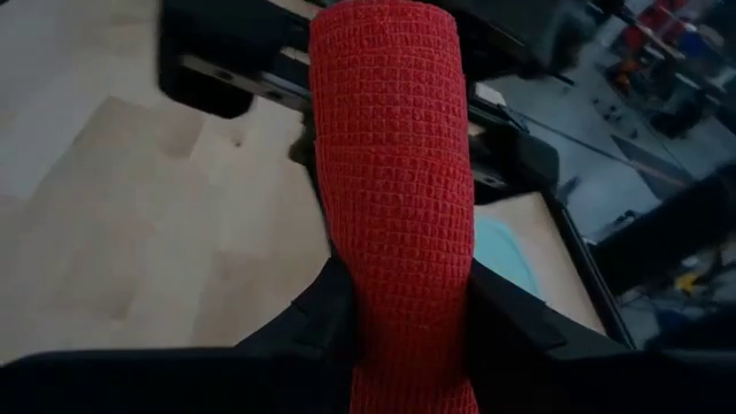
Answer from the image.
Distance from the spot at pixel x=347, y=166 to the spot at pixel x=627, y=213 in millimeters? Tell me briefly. I'd say 3338 mm.
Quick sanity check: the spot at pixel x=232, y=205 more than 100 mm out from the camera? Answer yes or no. yes
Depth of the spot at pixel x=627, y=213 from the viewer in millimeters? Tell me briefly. That's 2802 mm.
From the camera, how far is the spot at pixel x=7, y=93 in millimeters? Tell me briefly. 305 mm from the camera.
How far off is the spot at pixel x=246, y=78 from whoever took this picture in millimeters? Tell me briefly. Roughly 140 mm from the viewpoint.
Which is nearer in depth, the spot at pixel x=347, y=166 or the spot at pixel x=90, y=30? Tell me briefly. The spot at pixel x=347, y=166 is closer.
